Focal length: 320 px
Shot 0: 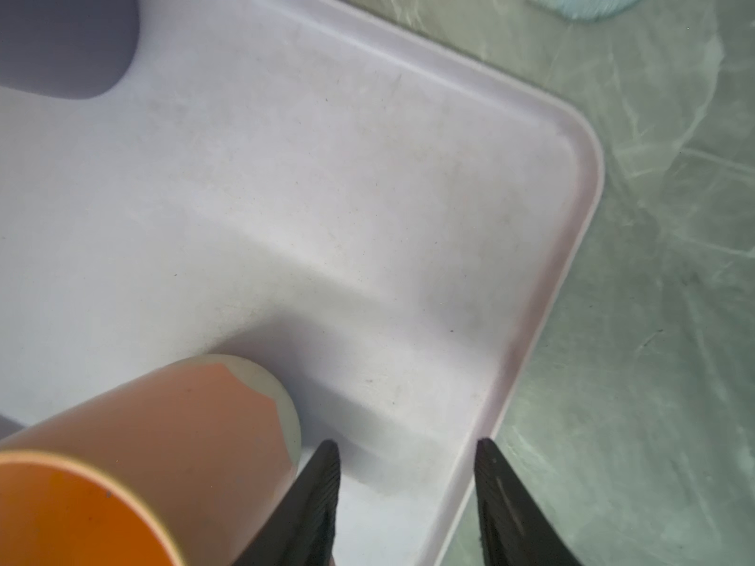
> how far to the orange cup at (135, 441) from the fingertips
8.0 centimetres
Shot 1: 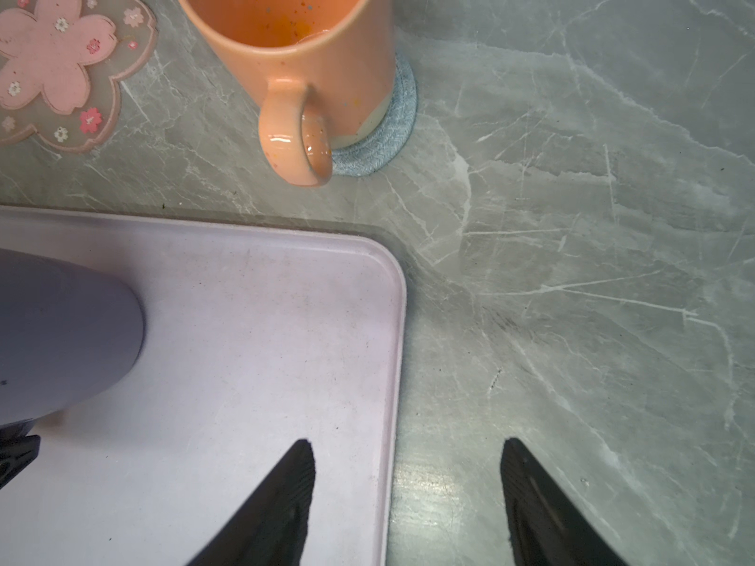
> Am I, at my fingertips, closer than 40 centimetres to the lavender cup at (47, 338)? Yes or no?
yes
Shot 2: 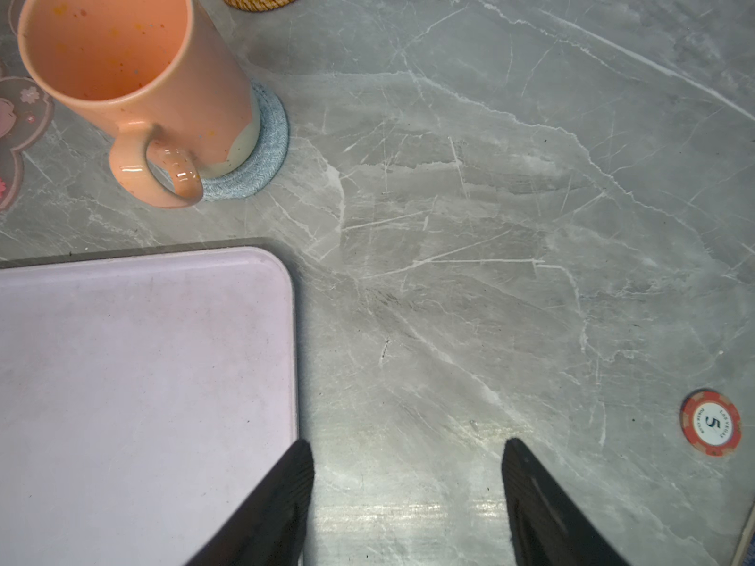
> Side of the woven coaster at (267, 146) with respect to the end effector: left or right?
left
